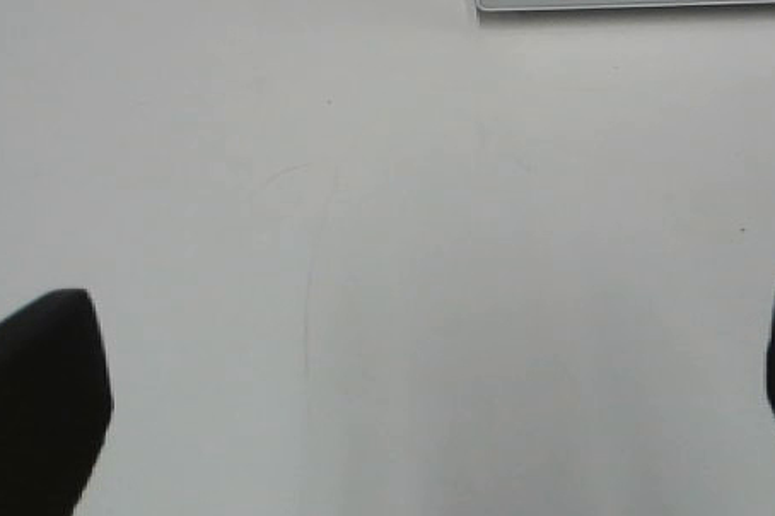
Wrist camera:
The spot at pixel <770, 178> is 0.0 inches above the tabletop.
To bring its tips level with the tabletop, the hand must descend 10.0 inches.
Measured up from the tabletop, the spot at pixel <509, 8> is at 0.6 inches.
